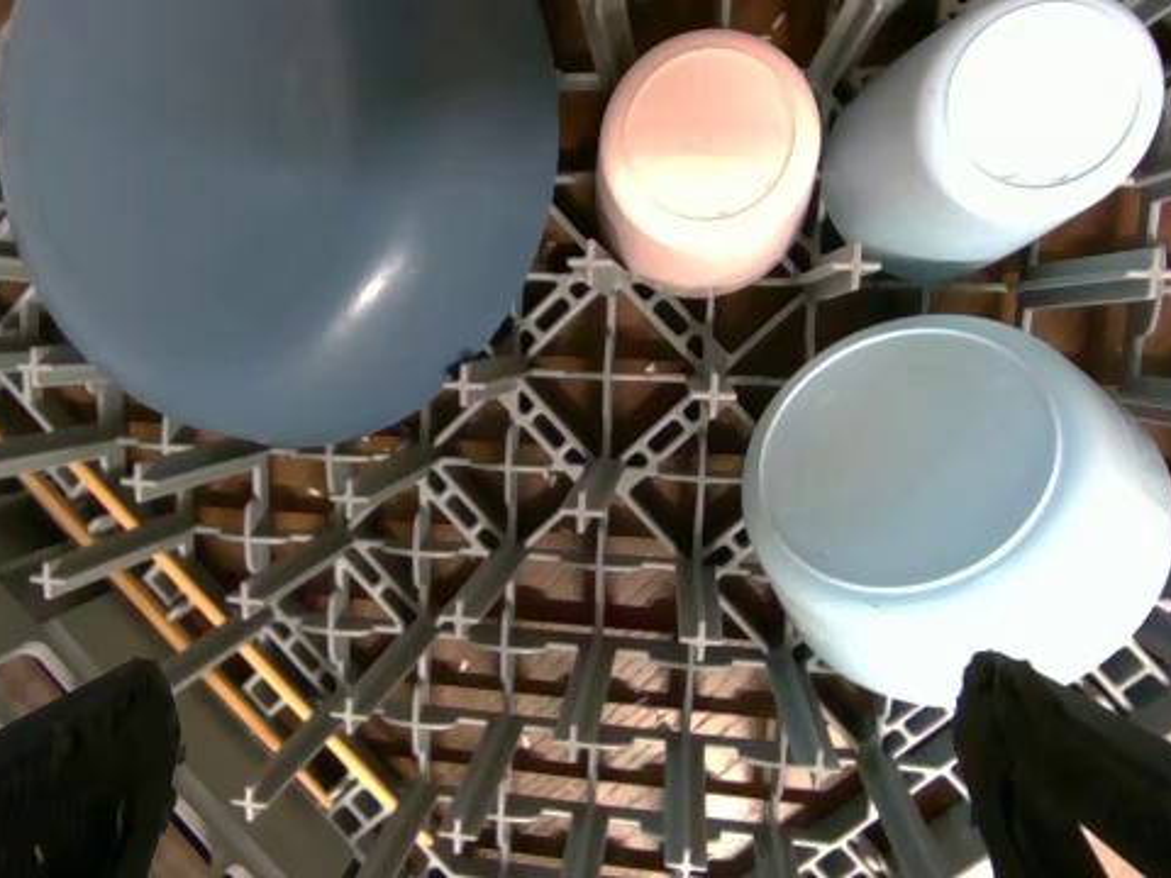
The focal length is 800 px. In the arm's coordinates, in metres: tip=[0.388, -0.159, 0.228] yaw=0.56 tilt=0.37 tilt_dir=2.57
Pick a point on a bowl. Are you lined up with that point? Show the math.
Bowl: pixel (276, 159)
Where the gripper would land: (642, 472)
Error right in the image: about -0.097 m
Error up in the image: about 0.099 m
Image right, in the arm's axes = (cos(yaw), sin(yaw)) = (cos(0.56), sin(0.56)) = (0.847, 0.531)
Image up, in the arm's axes = (-sin(yaw), cos(yaw)) = (-0.531, 0.847)
Move = error right * image right + error up * image up = -0.097 * (0.847, 0.531) + 0.099 * (-0.531, 0.847) = (-0.135, 0.032) m
New position = tip + move = (0.388, -0.159) + (-0.135, 0.032) = (0.253, -0.127) m
Distance to move = sqrt((-0.135)^2 + 0.032^2) = 0.139 m
Lined up (within 0.02 m)? 0.139 >= 0.02, so no
